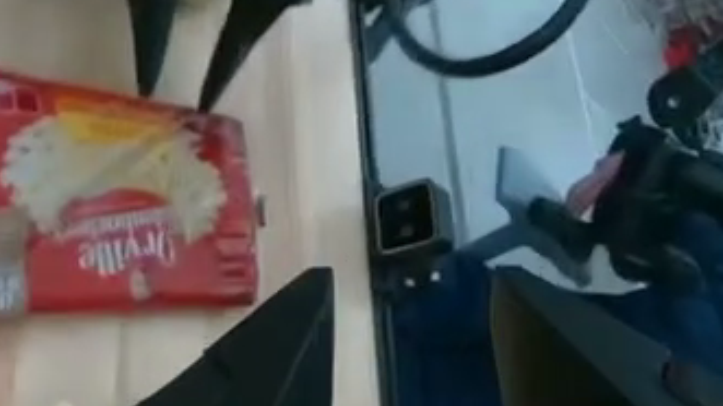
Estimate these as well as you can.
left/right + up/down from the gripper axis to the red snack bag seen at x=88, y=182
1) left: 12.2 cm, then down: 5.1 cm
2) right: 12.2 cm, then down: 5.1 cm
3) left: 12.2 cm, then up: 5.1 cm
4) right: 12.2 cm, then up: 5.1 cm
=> 1
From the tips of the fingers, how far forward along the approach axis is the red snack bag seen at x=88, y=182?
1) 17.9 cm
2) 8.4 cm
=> 1
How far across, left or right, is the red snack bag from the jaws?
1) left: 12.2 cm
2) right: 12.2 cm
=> 1
